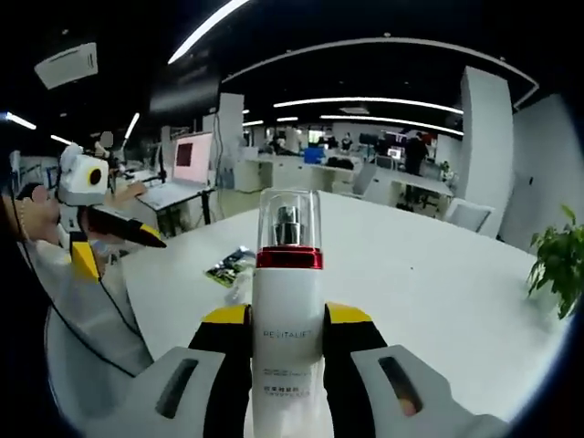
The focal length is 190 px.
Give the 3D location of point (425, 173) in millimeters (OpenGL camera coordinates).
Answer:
(2587, 884, -2921)

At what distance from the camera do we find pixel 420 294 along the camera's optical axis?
36.9 cm

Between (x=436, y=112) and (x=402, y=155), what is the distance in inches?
64.14

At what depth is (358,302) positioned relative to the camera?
37.4 cm

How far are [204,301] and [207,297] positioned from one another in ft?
0.044

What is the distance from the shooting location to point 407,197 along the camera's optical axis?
2963 millimetres

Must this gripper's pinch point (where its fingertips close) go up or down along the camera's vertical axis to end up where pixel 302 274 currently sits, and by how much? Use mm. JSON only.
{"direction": "up", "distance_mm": 29}

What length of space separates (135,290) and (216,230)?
392mm

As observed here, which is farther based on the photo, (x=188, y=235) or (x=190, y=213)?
(x=190, y=213)

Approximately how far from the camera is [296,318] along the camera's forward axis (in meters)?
0.085

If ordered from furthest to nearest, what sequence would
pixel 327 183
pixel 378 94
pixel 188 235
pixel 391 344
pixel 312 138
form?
pixel 312 138, pixel 378 94, pixel 327 183, pixel 188 235, pixel 391 344

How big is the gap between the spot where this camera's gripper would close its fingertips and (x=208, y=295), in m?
0.342

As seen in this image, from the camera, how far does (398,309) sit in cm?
33.8

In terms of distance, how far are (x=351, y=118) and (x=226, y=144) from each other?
337.8 centimetres

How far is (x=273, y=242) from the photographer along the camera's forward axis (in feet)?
0.338

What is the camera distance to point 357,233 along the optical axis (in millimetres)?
690

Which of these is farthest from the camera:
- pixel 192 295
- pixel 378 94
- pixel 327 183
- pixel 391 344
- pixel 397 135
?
pixel 397 135

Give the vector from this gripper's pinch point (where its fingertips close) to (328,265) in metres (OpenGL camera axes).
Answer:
(0.098, -0.066, -0.383)

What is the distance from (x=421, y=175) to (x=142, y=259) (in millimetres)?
4031

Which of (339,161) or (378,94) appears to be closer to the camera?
(339,161)

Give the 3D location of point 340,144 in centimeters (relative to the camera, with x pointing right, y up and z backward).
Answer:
(143.0, 209.5, -492.3)

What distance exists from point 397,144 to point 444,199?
2.302 m

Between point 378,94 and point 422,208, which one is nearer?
point 422,208

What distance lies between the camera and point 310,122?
497.8 cm

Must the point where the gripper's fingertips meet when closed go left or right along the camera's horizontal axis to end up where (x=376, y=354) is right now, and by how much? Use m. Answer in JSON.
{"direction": "right", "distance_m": 0.021}

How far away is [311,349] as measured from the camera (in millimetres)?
81

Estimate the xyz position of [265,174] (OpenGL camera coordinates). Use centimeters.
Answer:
(-49.7, 99.2, -409.7)
